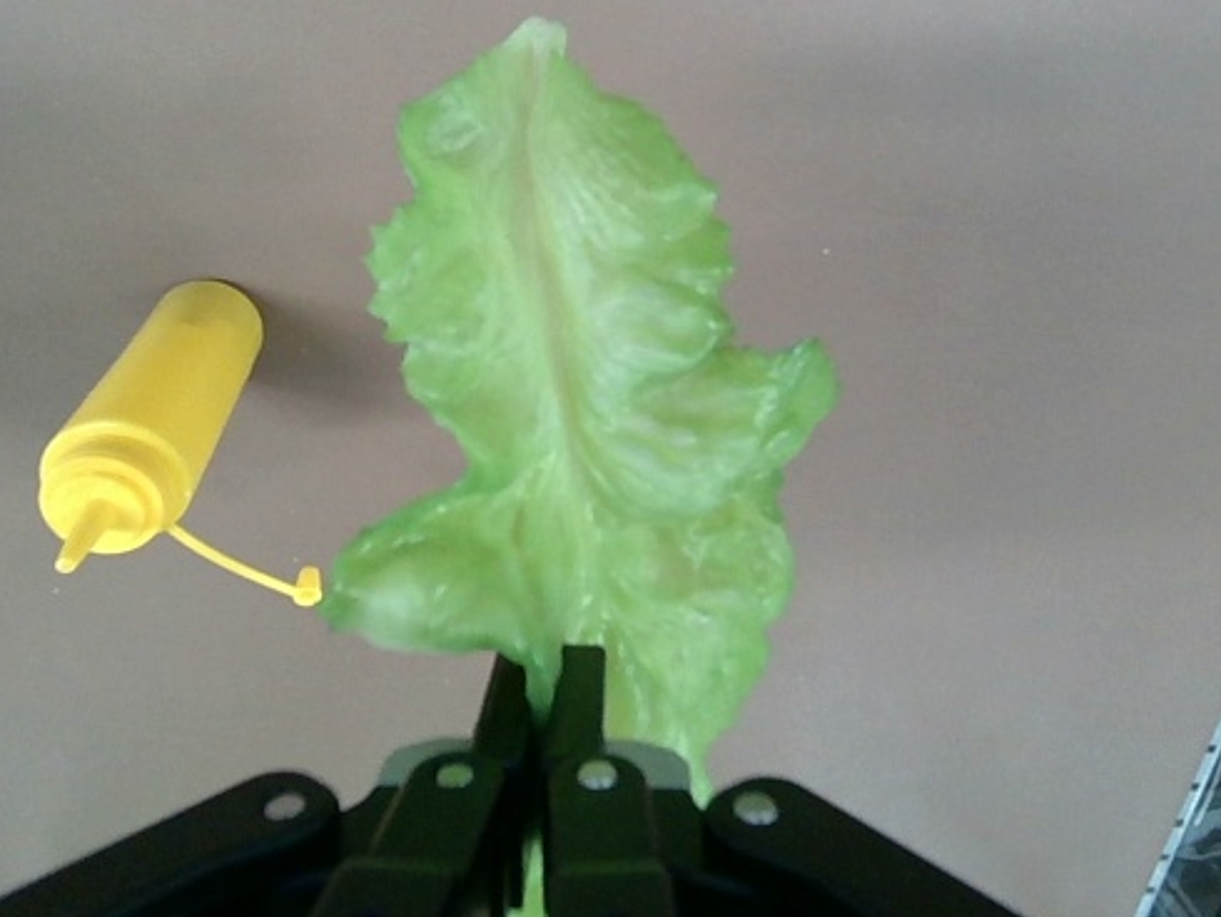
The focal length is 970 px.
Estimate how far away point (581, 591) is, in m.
0.148
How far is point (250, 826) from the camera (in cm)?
10.5
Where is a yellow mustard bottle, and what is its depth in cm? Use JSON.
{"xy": [123, 467], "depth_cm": 30.7}
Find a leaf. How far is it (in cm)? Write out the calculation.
Pixel: (549, 272)
Edge pixels: (522, 662), (652, 114)
Size in the image = √((652 - 522)² + (662 - 114)²) = 563 px
True size ≈ 8.4 cm
Distance from the camera = focal length · true size / size in the image = 970 · 8.4 / 563 = 14.5 cm
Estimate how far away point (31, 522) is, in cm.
47.5
